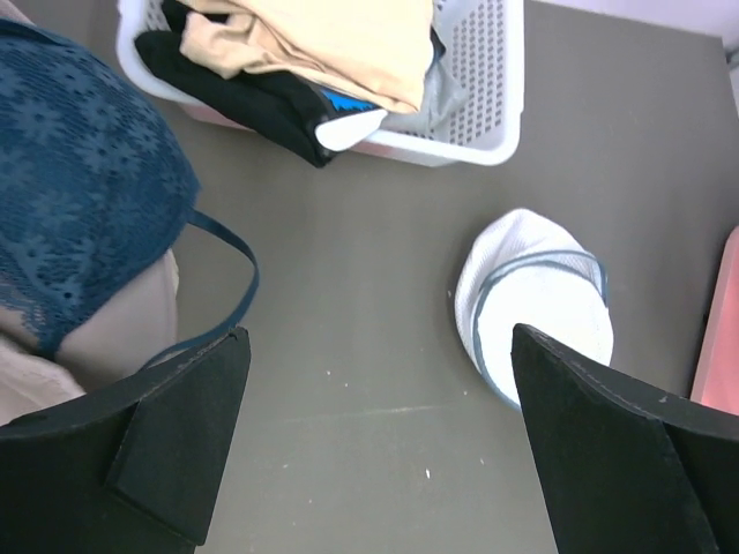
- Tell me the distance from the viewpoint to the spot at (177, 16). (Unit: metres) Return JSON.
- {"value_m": 0.358}
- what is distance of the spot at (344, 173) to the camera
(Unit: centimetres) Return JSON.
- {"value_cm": 48.3}
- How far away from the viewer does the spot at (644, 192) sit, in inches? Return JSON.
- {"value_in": 23.7}
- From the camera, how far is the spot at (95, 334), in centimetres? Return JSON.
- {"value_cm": 19.7}
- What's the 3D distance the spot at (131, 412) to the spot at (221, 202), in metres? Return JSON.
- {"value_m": 0.388}
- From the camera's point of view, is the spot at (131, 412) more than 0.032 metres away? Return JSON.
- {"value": true}
